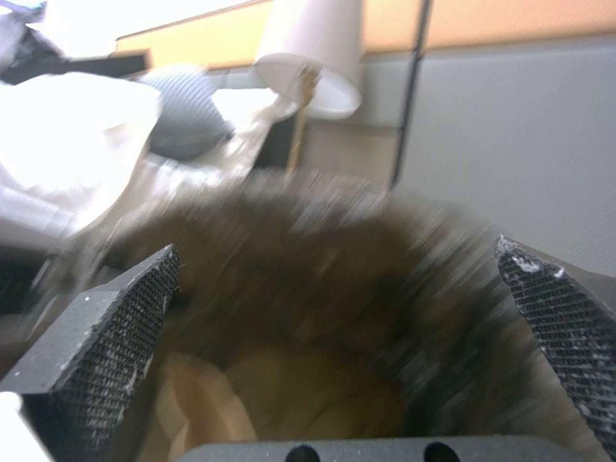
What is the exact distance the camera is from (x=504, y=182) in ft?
1.95

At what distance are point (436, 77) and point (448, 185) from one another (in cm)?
17.4

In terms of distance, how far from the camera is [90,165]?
0.56 m

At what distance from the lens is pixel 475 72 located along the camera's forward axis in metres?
0.61

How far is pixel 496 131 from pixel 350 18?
0.40 meters

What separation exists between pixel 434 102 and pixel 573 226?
0.30 meters

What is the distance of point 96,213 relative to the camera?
581mm

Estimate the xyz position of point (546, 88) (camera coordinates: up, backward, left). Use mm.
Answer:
(187, -544, -419)

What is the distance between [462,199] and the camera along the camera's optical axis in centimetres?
64.1

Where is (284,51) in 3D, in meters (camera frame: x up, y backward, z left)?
(0.326, -0.759, 0.059)

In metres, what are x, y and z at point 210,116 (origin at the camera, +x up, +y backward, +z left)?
(0.210, -0.769, 0.242)

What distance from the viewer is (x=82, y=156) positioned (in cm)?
54.5

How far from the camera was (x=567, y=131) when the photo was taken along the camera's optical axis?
53.0cm

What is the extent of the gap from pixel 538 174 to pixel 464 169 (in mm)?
125

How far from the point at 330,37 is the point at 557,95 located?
18.45 inches

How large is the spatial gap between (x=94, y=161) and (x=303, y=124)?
0.51 metres

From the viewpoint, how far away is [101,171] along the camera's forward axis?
0.58 m

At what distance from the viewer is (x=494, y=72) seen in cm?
59.2
